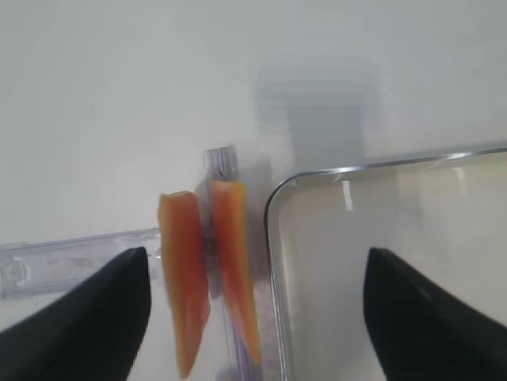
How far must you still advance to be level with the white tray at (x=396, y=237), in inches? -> 5.3 in
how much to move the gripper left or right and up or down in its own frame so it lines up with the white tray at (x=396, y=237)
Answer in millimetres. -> right 100 mm and down 71 mm
